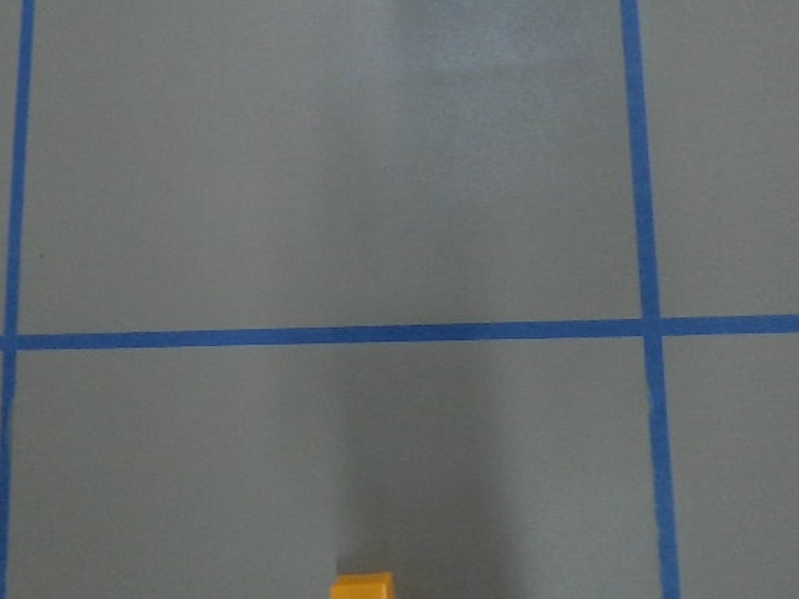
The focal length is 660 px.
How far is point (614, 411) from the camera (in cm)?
37.0
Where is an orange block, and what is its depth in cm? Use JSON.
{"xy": [362, 592], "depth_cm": 36.0}
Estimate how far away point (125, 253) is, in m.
0.43
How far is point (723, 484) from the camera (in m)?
0.36
